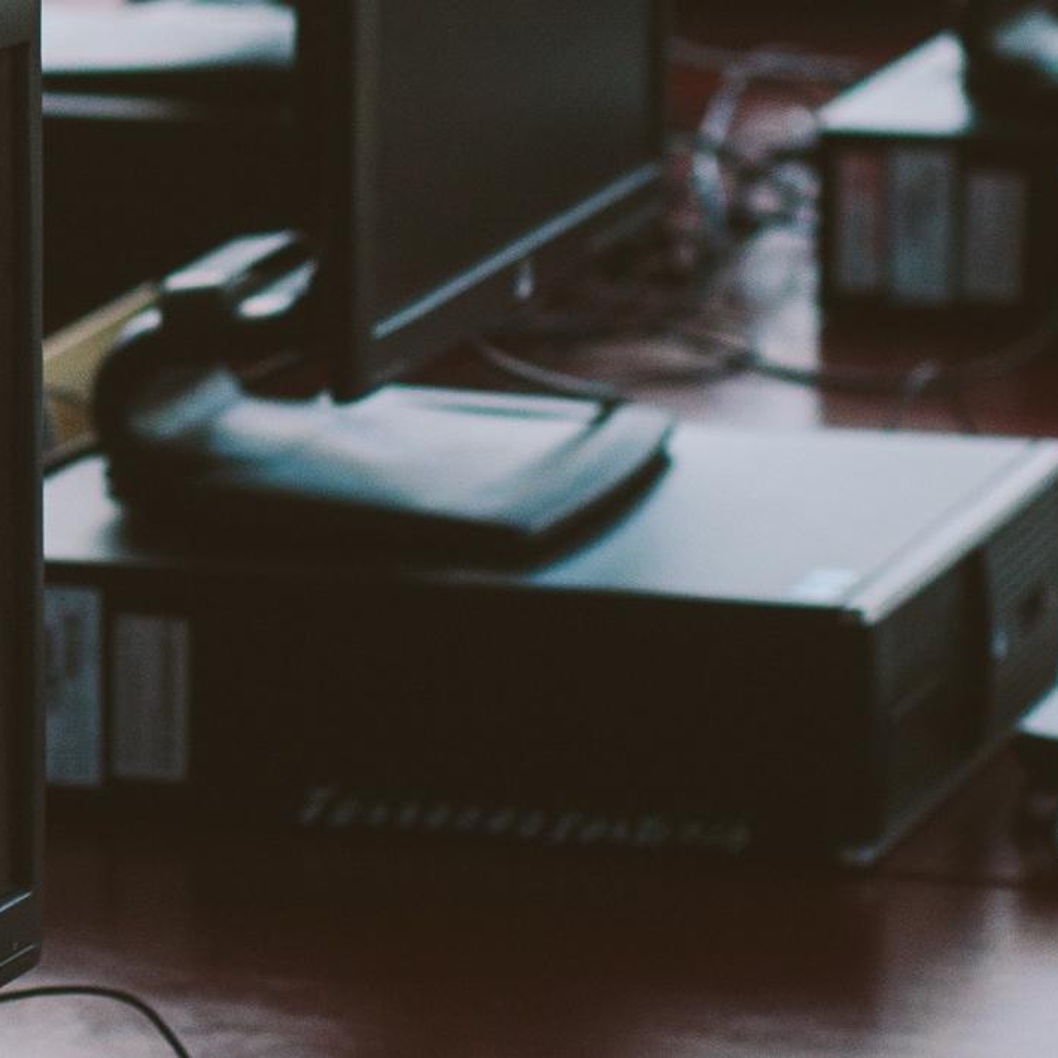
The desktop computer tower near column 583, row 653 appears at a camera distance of 95 inches.
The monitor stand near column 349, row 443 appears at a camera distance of 100 inches.
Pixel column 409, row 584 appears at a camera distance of 96 inches.
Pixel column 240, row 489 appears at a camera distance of 98 inches.
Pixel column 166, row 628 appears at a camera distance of 97 inches.
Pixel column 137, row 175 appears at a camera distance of 123 inches.
